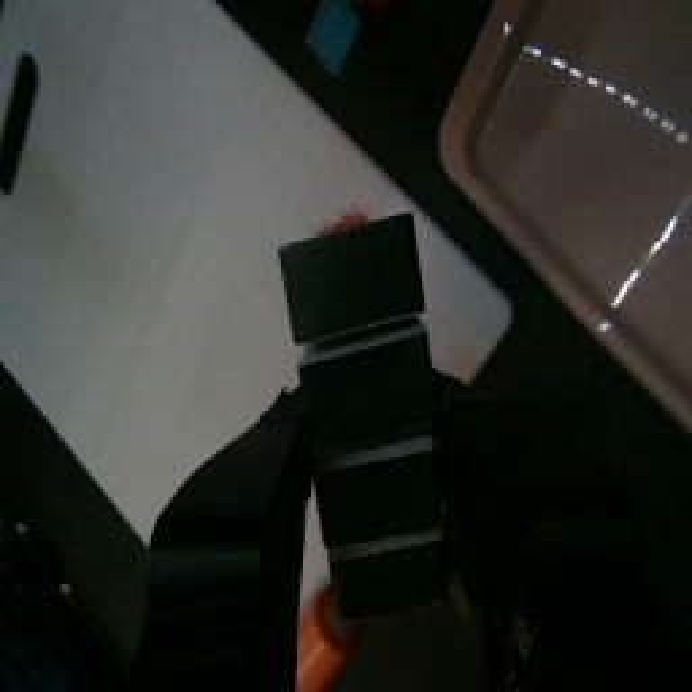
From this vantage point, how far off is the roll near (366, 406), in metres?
0.112m
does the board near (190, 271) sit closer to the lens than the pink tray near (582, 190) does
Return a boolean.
false
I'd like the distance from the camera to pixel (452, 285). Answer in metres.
0.232m
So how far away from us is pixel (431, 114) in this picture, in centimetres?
22.4cm
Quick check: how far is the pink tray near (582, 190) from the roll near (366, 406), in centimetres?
16.0cm
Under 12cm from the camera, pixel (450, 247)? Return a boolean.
false
